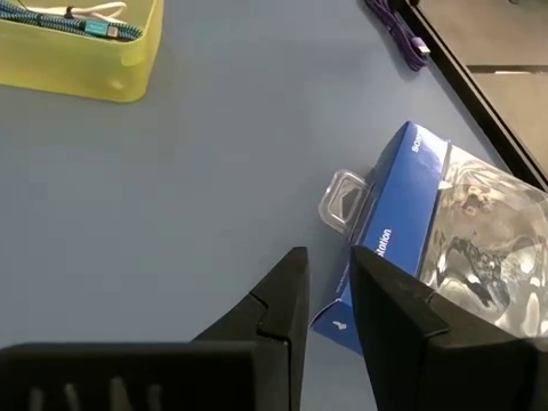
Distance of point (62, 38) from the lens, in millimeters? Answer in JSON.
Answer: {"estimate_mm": 271}
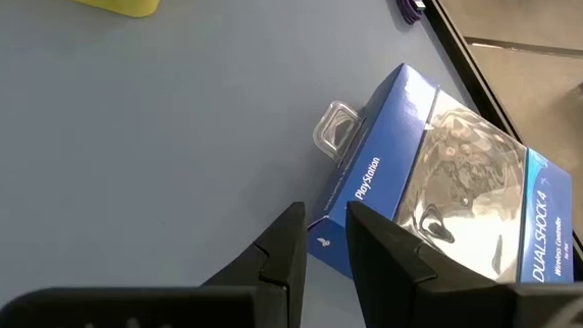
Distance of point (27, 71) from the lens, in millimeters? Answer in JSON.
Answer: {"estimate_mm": 243}
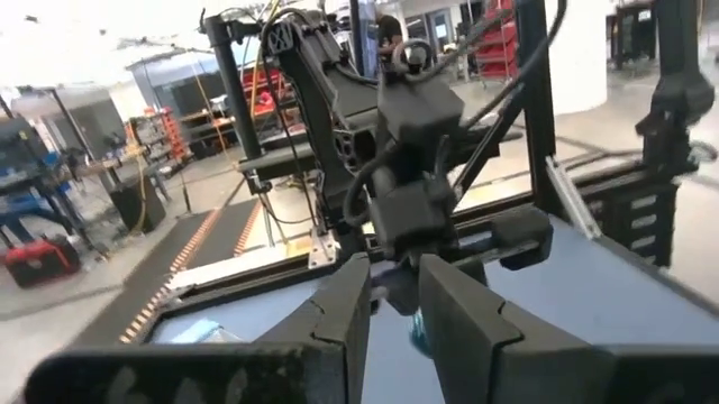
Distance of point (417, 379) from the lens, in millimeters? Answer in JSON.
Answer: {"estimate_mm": 446}
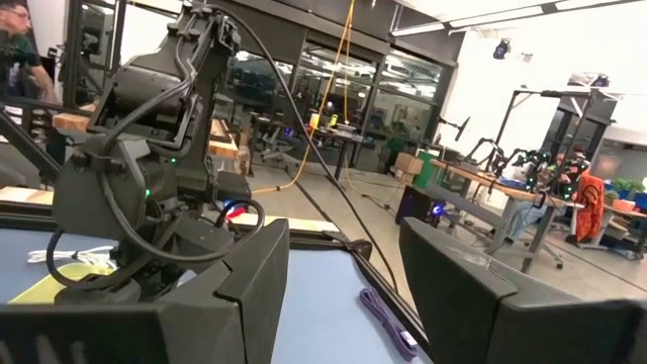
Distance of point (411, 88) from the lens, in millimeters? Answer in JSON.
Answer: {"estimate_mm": 5102}
